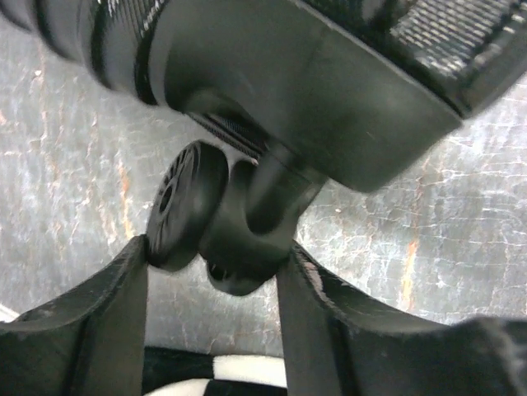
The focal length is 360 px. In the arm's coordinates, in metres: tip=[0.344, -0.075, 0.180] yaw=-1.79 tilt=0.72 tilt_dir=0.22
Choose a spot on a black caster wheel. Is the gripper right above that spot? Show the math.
Black caster wheel: at (183, 206)
Spot straight below the gripper: (287, 176)
Error right in the picture ≈ 0.001 m
Error up in the picture ≈ 0.024 m (as if seen from straight overhead; perspective puts the point's pixel below the landing spot)
Picture right, in the arm's axes = (cos(yaw), sin(yaw)) = (cos(-1.79), sin(-1.79)) = (-0.217, -0.976)
Picture up, in the arm's axes = (-sin(yaw), cos(yaw)) = (0.976, -0.217)
Move = error right × picture right + error up × picture up = 0.001 × (-0.217, -0.976) + 0.024 × (0.976, -0.217) = (0.023, -0.006) m
Target = tip + move = (0.344, -0.075) + (0.023, -0.006) = (0.367, -0.081) m
Length of the move = √(0.023² + (-0.006)²) = 0.024 m
Lined up (within 0.02 m)? 0.024 ≥ 0.02, so no
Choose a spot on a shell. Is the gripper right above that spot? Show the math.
Shell: at (294, 82)
Spot straight below the gripper: (287, 176)
Error right in the picture ≈ 0.038 m
Error up in the picture ≈ 0.060 m
Picture right, in the arm's axes = (cos(yaw), sin(yaw)) = (cos(-1.79), sin(-1.79)) = (-0.217, -0.976)
Picture up, in the arm's axes = (-sin(yaw), cos(yaw)) = (0.976, -0.217)
Move = error right × picture right + error up × picture up = 0.038 × (-0.217, -0.976) + 0.060 × (0.976, -0.217) = (0.050, -0.050) m
Target = tip + move = (0.344, -0.075) + (0.050, -0.050) = (0.394, -0.125) m
Length of the move = √(0.050² + (-0.050)²) = 0.071 m
Lined up (within 0.02 m)? 0.071 ≥ 0.02, so no
